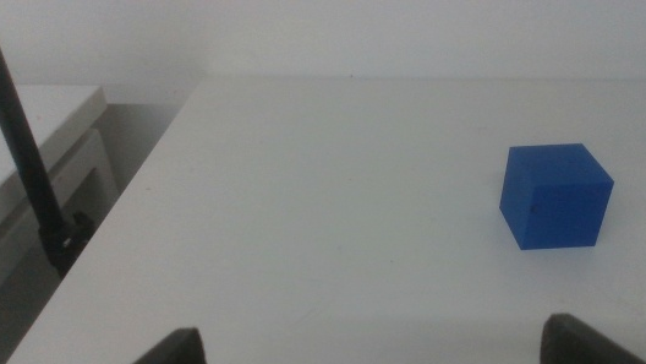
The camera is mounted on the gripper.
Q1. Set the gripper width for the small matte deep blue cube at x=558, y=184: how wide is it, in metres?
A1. 0.073

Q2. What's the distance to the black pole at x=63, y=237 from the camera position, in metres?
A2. 0.481

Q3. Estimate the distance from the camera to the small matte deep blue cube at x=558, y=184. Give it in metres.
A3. 0.337

